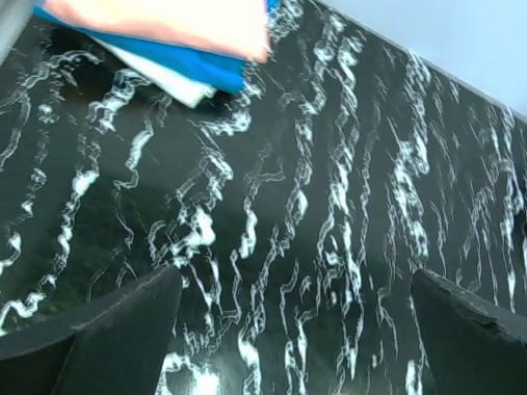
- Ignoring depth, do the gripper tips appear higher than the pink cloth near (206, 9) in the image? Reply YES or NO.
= NO
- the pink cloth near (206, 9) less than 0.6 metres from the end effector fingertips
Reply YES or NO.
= YES
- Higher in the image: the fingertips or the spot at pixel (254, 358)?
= the fingertips
